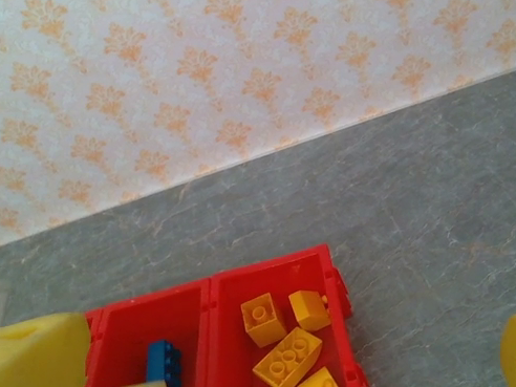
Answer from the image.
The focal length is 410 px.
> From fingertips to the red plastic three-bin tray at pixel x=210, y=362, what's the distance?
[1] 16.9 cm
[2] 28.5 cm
2
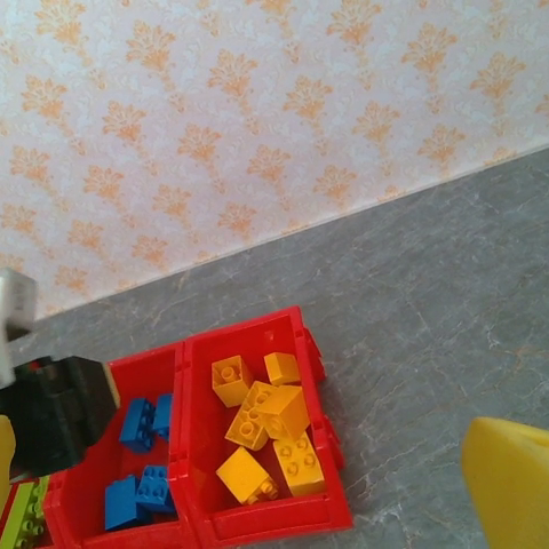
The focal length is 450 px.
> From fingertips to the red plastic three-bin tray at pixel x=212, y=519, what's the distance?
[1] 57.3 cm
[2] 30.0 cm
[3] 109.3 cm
2
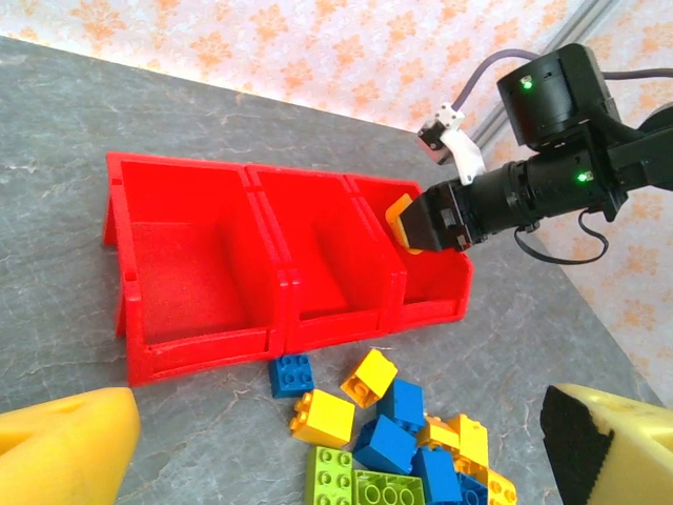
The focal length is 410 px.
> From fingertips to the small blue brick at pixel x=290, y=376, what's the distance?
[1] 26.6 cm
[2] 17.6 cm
1
